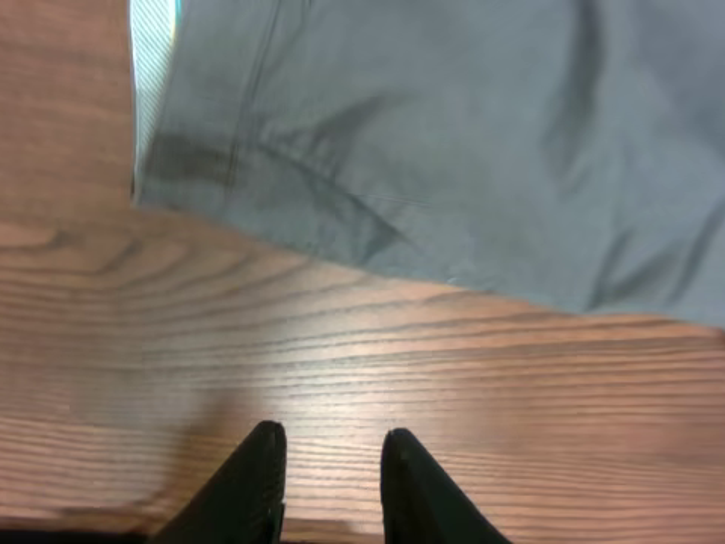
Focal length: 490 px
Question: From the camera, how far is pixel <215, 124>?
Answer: 24 cm.

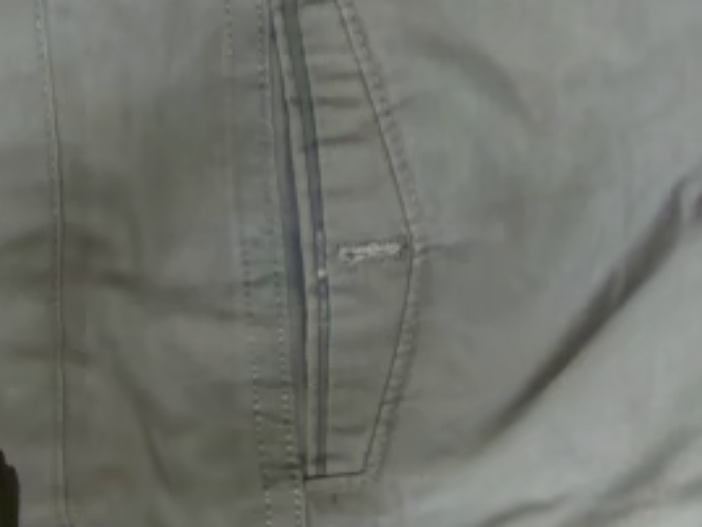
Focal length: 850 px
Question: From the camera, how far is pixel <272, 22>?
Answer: 24 cm.

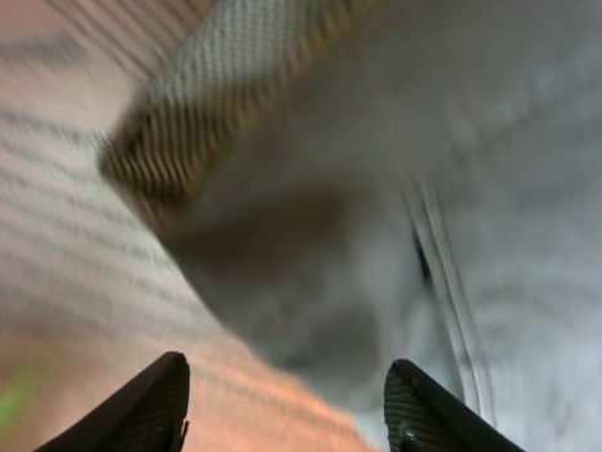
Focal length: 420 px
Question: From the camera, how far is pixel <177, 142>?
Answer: 10 cm.

